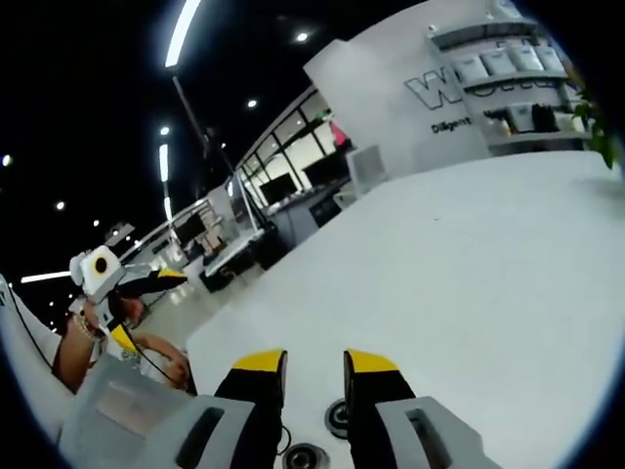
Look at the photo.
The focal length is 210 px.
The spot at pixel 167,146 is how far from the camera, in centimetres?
Around 213.9 centimetres

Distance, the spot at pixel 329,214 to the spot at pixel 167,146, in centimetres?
Around 255.6 centimetres

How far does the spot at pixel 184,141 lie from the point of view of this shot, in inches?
Around 105.2 inches

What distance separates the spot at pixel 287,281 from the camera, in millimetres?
Around 521 millimetres

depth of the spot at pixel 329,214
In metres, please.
Around 2.324 metres

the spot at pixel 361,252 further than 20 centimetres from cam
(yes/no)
Yes

